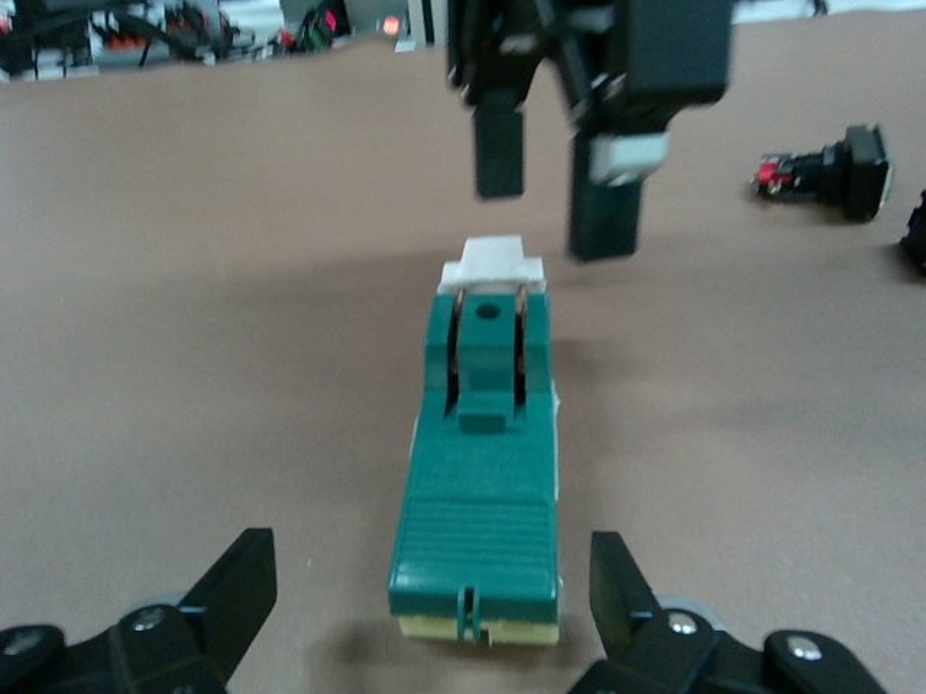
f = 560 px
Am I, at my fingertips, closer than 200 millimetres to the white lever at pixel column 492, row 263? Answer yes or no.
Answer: yes
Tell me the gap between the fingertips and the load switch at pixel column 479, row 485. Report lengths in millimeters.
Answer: around 29 millimetres
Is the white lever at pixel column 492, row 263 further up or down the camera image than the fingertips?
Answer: up
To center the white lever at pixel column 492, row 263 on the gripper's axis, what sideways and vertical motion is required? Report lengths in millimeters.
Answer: right by 20 millimetres and up by 91 millimetres
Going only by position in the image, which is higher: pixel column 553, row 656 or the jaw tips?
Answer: the jaw tips
